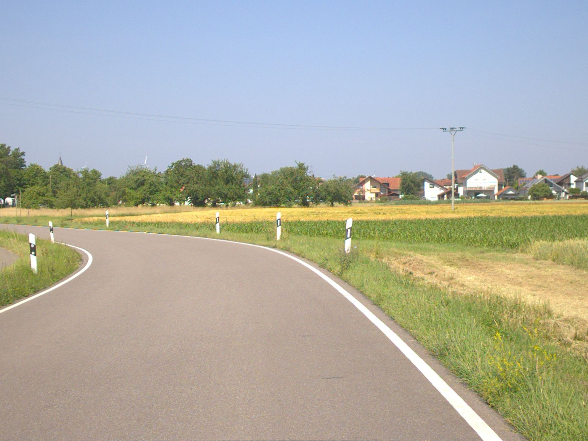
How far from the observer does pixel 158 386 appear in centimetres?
1036

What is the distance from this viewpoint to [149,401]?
31.6 feet

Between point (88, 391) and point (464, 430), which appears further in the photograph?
point (88, 391)

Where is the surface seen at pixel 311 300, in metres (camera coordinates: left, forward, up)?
(-0.26, 18.88, -1.18)

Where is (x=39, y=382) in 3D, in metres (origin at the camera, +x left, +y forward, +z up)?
(2.22, 10.96, -1.40)

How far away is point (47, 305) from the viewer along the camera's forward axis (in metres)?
20.4

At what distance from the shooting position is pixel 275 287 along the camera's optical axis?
71.8ft

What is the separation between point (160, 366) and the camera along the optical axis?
37.9ft

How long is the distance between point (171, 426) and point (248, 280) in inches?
606

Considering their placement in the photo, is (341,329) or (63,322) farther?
(63,322)

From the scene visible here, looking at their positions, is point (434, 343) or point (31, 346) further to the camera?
point (31, 346)

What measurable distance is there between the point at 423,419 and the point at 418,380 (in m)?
1.91

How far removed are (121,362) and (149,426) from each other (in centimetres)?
366

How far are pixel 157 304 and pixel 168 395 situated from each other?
9511 millimetres

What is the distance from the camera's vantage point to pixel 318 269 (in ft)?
87.4

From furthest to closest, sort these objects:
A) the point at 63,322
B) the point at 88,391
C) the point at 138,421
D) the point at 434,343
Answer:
the point at 63,322 > the point at 434,343 > the point at 88,391 > the point at 138,421

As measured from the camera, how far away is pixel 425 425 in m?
8.32

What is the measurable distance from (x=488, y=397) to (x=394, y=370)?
168 centimetres

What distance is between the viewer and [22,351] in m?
13.6

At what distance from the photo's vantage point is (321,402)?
9.35 metres

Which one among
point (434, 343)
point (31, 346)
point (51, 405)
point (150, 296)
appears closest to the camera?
point (51, 405)

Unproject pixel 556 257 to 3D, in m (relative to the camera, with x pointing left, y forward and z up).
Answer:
(-8.21, 39.45, -1.14)

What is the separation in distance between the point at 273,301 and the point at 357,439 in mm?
10903
